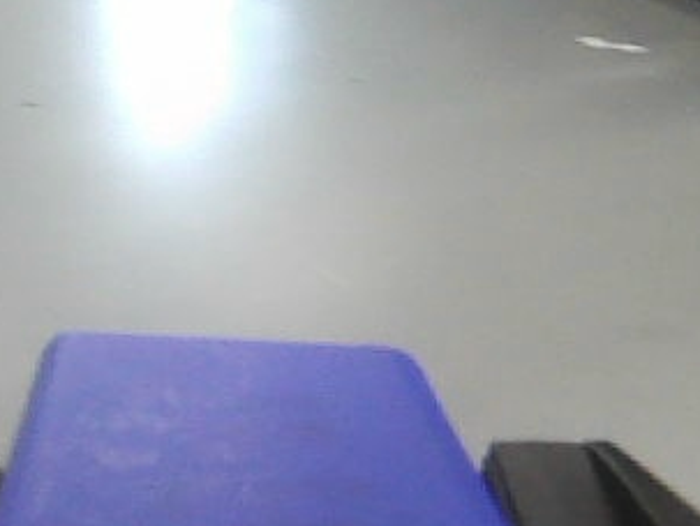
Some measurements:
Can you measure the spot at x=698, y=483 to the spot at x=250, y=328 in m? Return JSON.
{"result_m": 0.79}

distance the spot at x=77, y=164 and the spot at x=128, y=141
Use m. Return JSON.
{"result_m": 0.12}

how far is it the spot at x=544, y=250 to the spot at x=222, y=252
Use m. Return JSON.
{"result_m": 0.53}

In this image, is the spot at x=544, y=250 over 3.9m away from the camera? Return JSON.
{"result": false}

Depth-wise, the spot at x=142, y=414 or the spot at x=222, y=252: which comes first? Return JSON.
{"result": "spot at x=142, y=414"}

